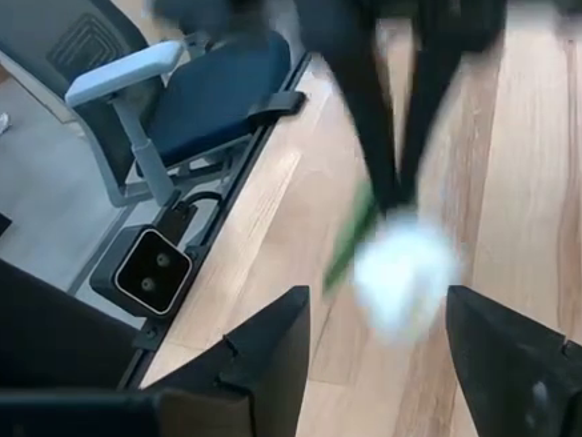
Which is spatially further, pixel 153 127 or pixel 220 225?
pixel 153 127

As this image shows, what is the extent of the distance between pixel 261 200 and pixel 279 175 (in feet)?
0.083

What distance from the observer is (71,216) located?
2.368m

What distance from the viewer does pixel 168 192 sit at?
1.130 meters

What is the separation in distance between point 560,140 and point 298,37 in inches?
6.48

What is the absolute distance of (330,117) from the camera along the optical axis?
1.142 feet

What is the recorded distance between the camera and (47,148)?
3.234 meters

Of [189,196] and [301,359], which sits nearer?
[301,359]

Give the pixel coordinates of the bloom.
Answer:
(402,272)

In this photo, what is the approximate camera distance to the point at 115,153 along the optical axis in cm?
116.5

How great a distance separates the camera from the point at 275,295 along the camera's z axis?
0.258 m

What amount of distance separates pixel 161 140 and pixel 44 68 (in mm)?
293

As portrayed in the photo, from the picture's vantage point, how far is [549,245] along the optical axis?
0.194m

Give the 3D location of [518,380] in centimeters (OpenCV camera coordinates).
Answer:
(3.8, 2.7, 6.7)

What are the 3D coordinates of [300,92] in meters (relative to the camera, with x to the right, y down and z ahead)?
(0.009, -0.111, 0.384)

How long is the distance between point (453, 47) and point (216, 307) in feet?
0.659

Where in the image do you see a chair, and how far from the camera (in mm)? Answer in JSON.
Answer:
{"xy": [193, 99], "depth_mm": 1243}

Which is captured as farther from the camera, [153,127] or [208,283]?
[153,127]

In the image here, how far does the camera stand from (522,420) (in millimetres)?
66
